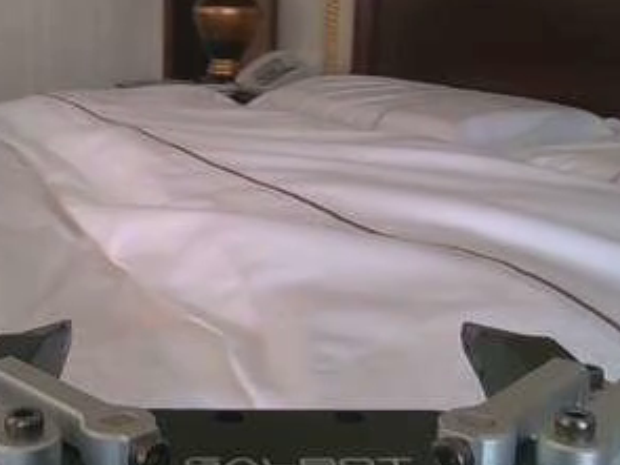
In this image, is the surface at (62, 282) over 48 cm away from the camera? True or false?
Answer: True.
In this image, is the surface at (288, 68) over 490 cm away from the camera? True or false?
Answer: False.
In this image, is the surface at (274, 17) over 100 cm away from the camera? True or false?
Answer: True.
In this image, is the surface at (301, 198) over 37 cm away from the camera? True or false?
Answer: True.
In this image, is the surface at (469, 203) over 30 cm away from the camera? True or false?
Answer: True.
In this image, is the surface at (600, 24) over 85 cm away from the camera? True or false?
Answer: True.
